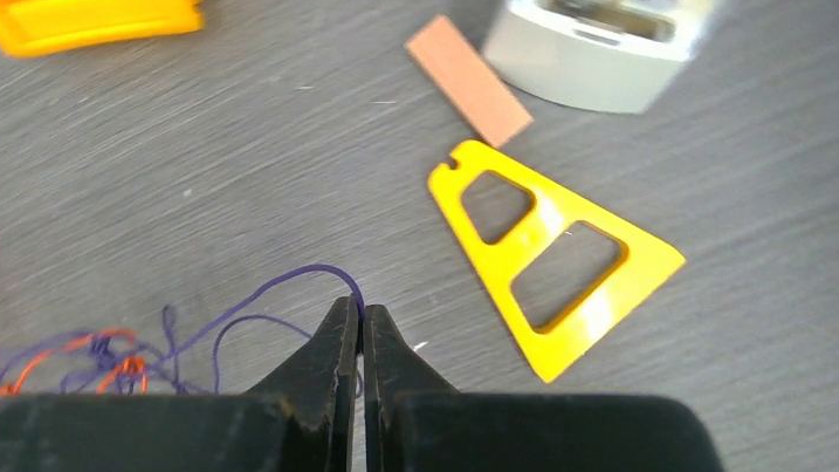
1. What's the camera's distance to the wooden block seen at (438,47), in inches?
~10.6 inches
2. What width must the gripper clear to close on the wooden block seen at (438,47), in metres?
~0.027 metres
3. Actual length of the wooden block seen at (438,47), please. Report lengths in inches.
~3.0 inches
